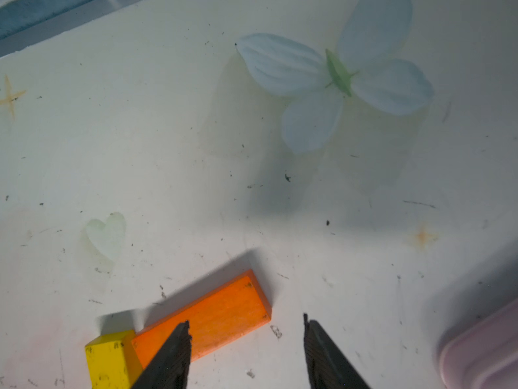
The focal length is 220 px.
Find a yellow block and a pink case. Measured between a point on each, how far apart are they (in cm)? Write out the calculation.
Yellow block: at (115, 366), depth ≈ 14.7 cm
Pink case: at (498, 359), depth ≈ 10.5 cm
Difference in the image plane ≈ 20.9 cm
Depth difference = 14.7 − 10.5 = 4.2 cm
Straight-line distance = √(difference in the image plane² + depth difference²) = √(20.9² + 4.2²) = 21.3 cm
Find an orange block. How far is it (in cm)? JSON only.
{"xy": [233, 309], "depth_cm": 13.3}
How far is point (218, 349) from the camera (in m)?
0.148
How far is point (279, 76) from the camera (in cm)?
14.5
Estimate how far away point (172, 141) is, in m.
0.159
